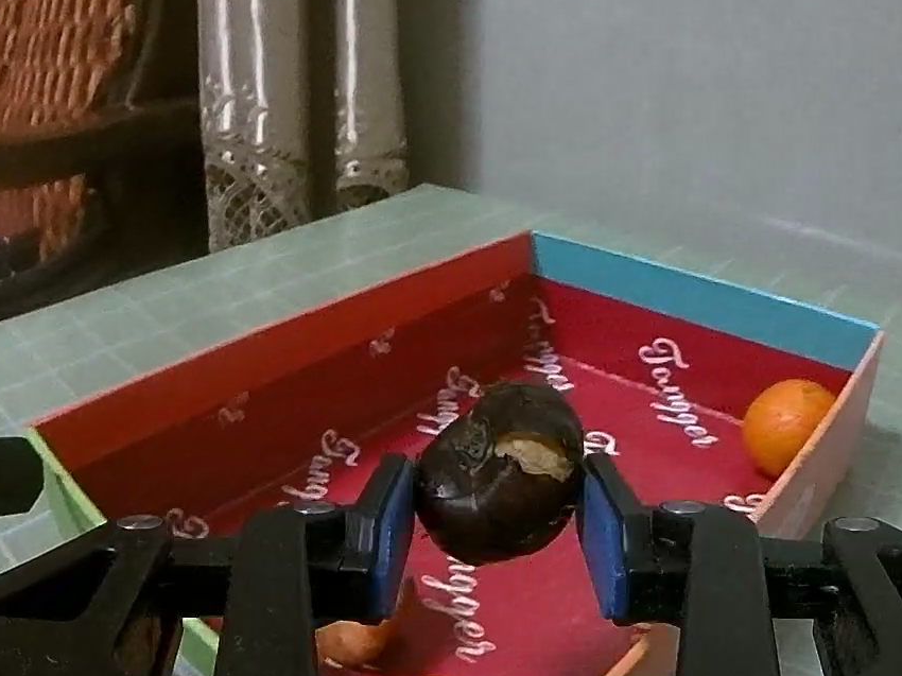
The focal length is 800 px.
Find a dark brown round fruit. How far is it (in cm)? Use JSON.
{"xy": [500, 475], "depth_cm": 12.2}
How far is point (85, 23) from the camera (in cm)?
78.8
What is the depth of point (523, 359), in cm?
36.0
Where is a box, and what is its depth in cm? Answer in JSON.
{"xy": [659, 356], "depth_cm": 32.8}
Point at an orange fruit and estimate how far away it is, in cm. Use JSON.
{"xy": [783, 418], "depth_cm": 26.1}
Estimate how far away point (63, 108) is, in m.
0.806
